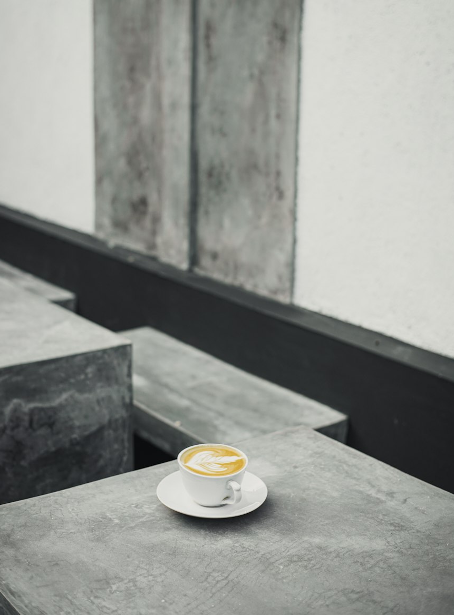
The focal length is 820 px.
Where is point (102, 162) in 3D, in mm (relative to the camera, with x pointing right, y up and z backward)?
(-592, 692, -3910)

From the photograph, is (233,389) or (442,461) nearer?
(442,461)

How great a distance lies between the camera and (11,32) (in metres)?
4.63

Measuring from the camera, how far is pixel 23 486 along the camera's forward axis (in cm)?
222

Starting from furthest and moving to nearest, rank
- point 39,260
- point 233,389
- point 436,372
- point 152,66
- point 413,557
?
point 39,260 > point 152,66 > point 233,389 > point 436,372 > point 413,557

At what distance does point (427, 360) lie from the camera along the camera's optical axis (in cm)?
245

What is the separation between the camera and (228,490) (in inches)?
56.8

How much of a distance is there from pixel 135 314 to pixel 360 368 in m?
1.37

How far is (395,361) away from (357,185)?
588mm

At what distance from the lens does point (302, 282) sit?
2957mm

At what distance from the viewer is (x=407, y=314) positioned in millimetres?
2555

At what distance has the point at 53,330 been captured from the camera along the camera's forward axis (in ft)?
7.80

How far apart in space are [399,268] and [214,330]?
928mm

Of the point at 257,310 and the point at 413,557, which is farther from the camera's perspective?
the point at 257,310

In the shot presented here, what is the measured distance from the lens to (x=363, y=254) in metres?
2.68

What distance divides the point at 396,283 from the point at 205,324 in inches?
37.3

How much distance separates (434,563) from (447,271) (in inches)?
48.3

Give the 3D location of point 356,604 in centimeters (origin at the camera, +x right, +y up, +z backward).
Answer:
(20, -45, -124)

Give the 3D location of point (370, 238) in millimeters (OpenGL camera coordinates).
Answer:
(462, 222, -2645)

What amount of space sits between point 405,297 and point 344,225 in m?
0.34

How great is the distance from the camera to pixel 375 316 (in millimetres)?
2670

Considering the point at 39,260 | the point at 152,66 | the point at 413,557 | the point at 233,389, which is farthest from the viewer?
the point at 39,260

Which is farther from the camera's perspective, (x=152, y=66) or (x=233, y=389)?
(x=152, y=66)
